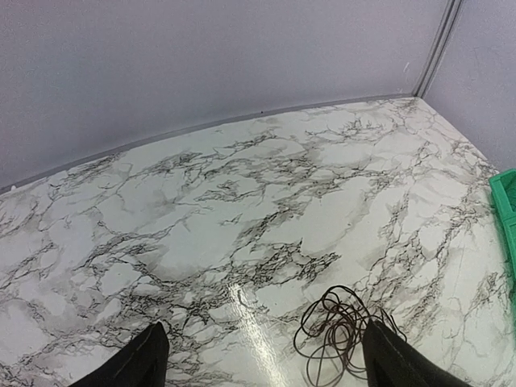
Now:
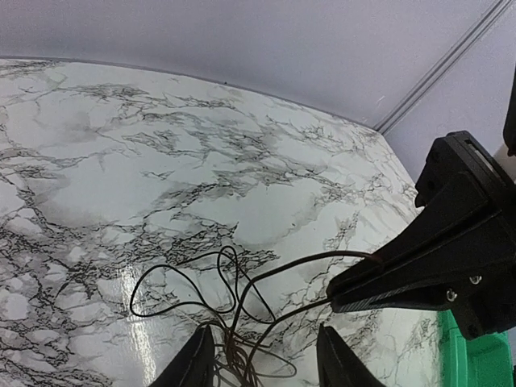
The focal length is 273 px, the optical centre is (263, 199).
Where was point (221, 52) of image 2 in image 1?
[246, 91]
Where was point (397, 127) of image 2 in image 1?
[434, 85]
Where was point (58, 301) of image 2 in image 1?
[185, 331]
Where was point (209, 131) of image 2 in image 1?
[260, 168]
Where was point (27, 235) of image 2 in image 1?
[151, 294]
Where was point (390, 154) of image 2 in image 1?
[433, 116]
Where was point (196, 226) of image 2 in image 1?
[270, 251]
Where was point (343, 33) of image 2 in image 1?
[343, 28]
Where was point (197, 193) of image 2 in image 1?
[264, 225]
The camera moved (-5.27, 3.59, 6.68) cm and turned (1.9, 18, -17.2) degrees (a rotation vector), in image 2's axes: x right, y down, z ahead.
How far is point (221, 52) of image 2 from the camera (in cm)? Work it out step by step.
In image 1: (246, 91)
Lens distortion: too large to triangulate
Depth ~ 42.2 cm
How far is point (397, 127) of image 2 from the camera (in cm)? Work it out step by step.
In image 1: (434, 85)
Lens distortion: too large to triangulate
Depth ~ 76.5 cm
